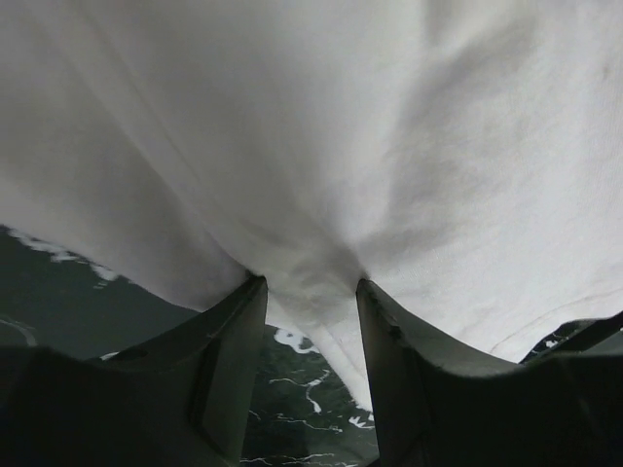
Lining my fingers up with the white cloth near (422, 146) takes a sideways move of 4.0 centimetres right.
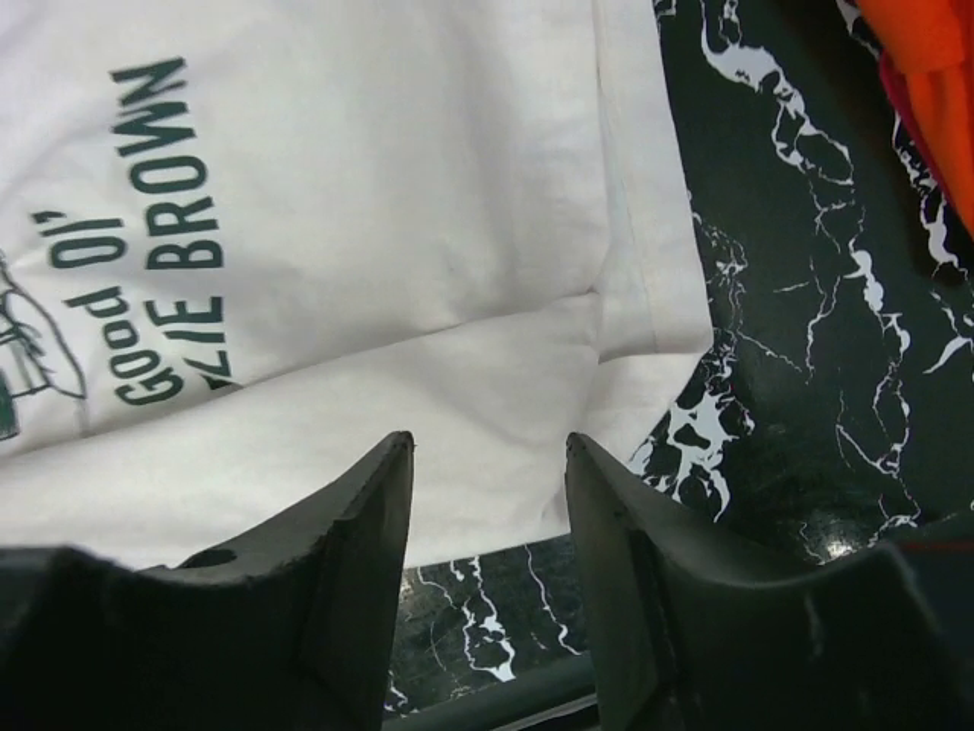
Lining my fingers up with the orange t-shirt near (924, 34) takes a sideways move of 15.7 centimetres right.
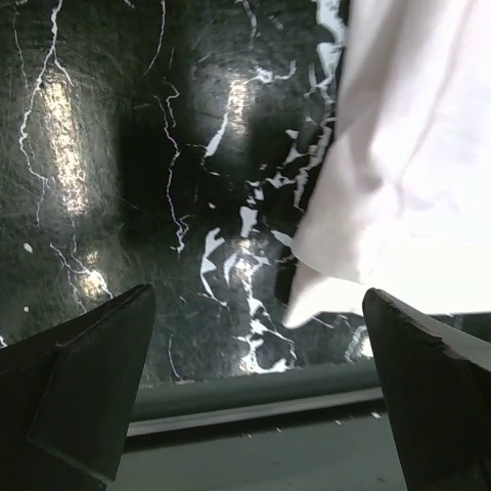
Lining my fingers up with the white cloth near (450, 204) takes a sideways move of 8.7 centimetres right.
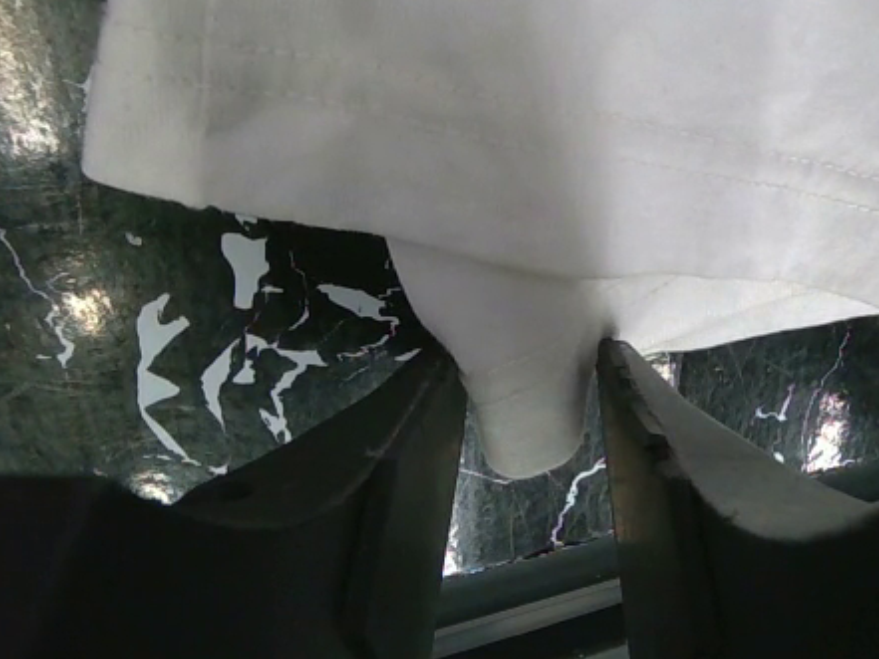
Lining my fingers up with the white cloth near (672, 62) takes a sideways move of 2.4 centimetres right.
